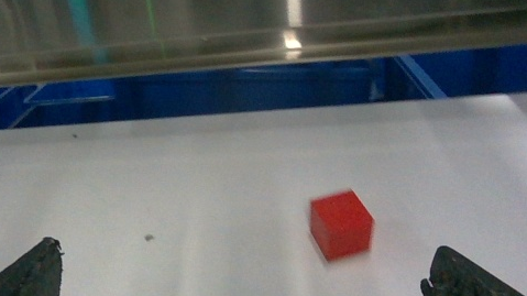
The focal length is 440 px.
How far do I need to slide sideways to line up with the block at x=342, y=225?
Options: left 8.9 cm | right 8.9 cm
Answer: right 8.9 cm
In the approach direction, what's the distance between the fingertips and the block at x=342, y=225?
Options: 17.6 cm | 25.0 cm
Answer: 17.6 cm
